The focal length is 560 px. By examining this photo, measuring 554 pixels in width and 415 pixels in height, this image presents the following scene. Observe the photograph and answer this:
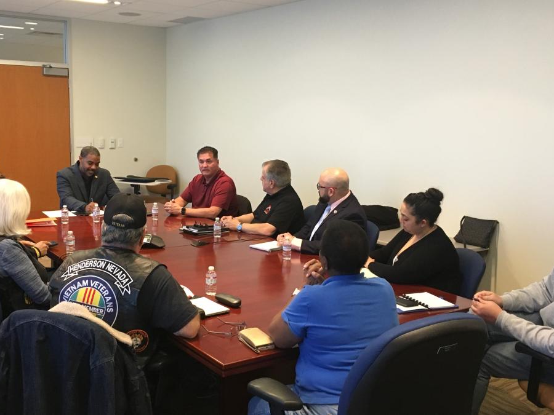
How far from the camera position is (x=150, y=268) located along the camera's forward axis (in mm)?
2124

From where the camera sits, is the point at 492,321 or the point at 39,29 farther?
the point at 39,29

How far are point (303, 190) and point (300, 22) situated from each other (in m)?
1.78

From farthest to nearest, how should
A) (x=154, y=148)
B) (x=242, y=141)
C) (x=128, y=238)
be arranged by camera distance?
(x=154, y=148) → (x=242, y=141) → (x=128, y=238)

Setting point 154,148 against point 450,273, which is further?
point 154,148

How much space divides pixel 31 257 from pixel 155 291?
1.07 metres

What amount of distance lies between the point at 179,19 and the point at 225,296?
5.52 meters

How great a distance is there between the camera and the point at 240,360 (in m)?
2.00

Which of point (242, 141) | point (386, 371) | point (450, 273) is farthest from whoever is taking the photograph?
point (242, 141)

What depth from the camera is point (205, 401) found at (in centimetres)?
312

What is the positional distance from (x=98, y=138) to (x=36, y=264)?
502 centimetres

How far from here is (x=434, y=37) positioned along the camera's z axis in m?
4.73

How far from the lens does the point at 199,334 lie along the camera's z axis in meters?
2.21

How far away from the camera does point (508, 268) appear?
4370 millimetres

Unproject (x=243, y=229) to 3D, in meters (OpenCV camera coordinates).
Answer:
(-0.26, 0.17, 4.30)

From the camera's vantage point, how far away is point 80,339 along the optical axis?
1696 millimetres

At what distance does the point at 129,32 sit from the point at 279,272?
565 cm

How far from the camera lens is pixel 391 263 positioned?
3.41 m

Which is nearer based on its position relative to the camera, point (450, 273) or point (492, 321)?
point (492, 321)

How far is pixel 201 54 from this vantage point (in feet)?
24.3

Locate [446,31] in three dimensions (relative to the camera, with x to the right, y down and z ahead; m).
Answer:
(1.37, -1.43, 4.64)

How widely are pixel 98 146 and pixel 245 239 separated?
4319 mm

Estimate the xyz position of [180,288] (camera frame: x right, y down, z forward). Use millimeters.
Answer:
(-380, 318, 2190)
